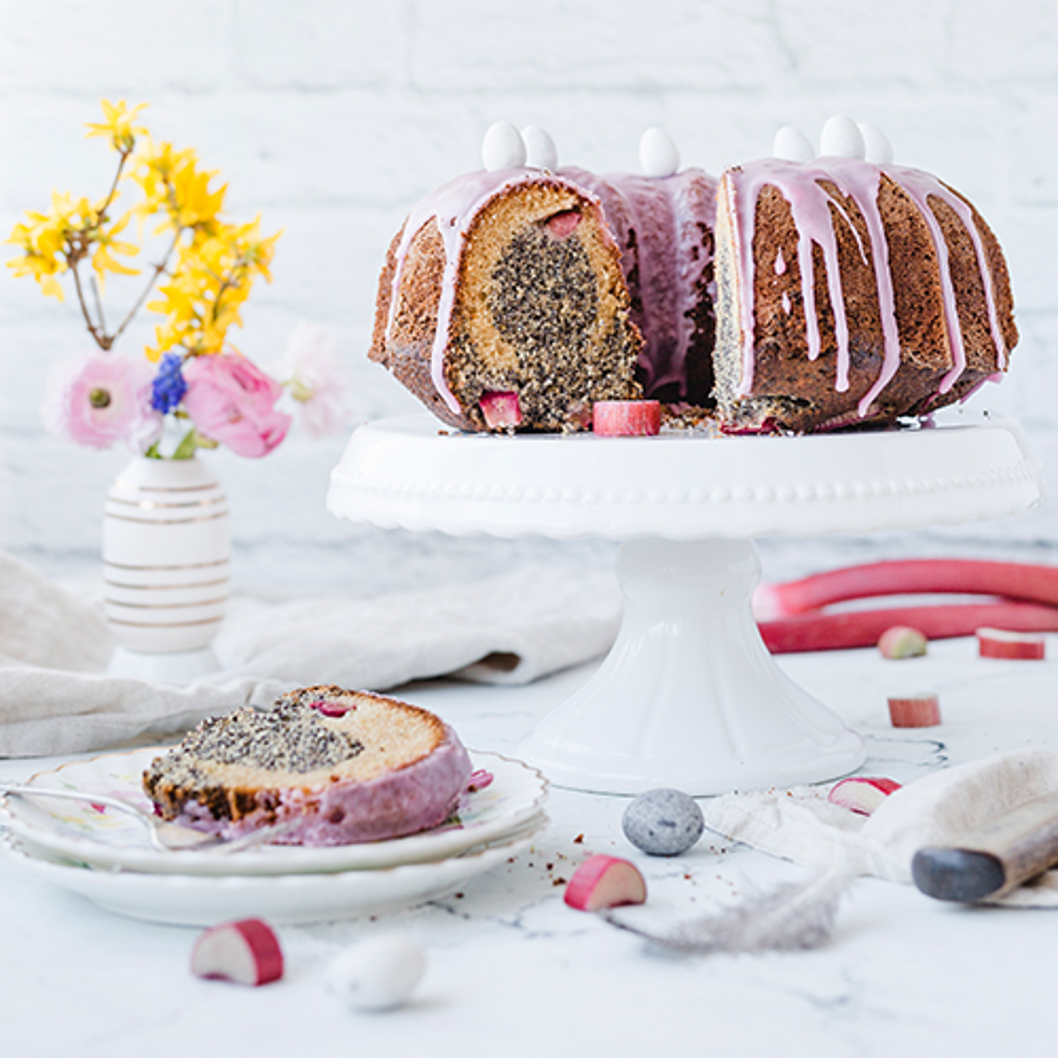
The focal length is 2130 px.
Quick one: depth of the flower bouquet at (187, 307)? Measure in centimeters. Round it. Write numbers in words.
one hundred one centimetres
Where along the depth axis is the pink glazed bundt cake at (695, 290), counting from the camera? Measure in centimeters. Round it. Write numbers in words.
eighty-nine centimetres
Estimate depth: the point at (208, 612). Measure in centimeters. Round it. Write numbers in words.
one hundred two centimetres
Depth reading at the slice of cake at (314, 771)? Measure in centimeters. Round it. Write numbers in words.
sixty-nine centimetres
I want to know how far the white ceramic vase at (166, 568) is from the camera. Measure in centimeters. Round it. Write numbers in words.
one hundred one centimetres
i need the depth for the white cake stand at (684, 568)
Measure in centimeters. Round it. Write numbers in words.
eighty-five centimetres
